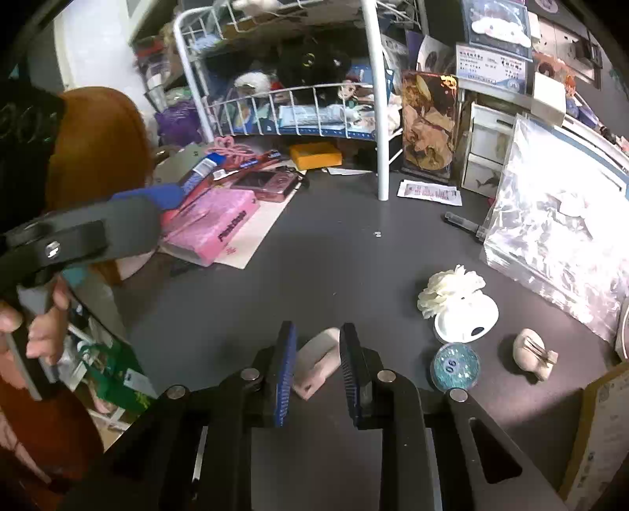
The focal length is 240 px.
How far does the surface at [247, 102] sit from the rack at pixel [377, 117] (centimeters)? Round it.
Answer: ~22 cm
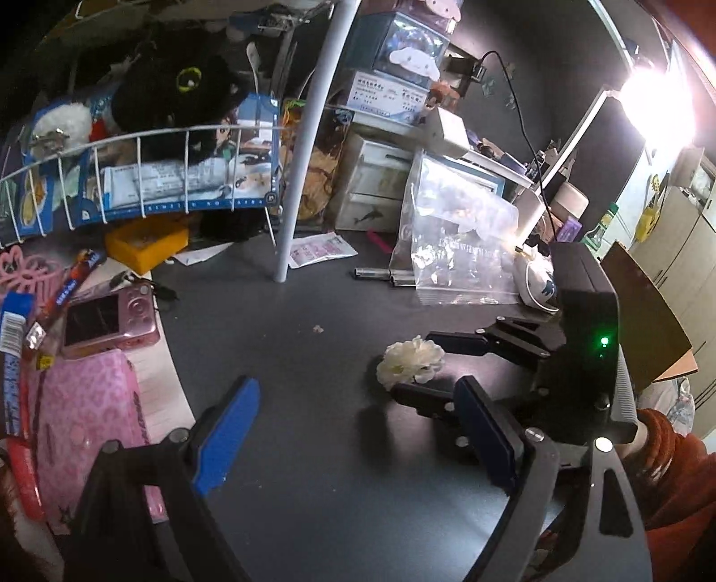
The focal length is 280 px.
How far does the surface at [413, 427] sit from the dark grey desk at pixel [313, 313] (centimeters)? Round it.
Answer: ~13 cm
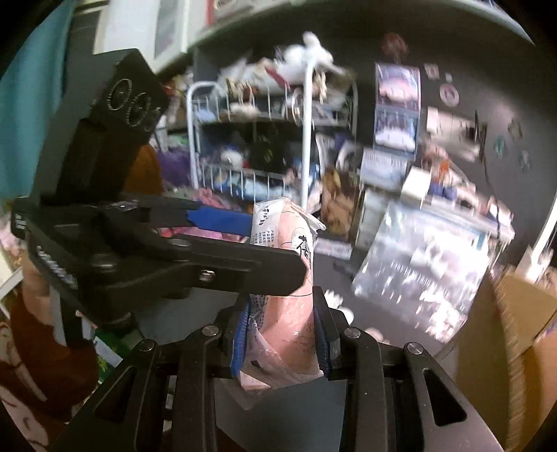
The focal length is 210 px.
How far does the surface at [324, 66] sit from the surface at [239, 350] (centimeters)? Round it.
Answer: ~42 cm
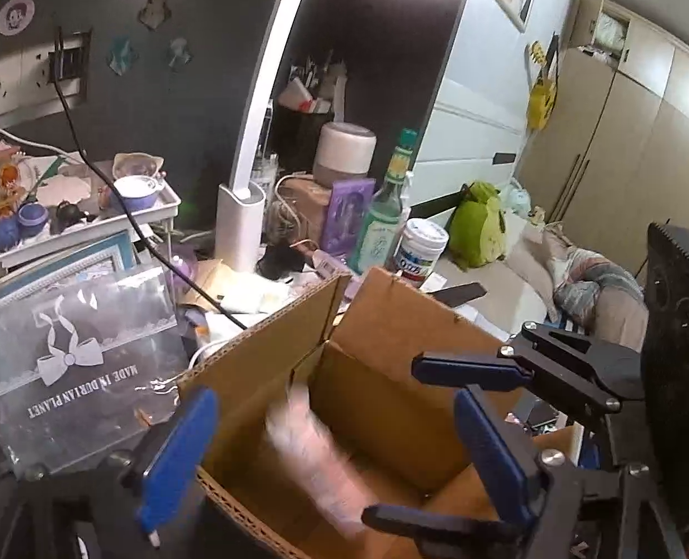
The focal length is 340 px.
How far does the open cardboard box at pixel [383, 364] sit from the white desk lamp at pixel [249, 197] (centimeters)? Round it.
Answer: ~27 cm
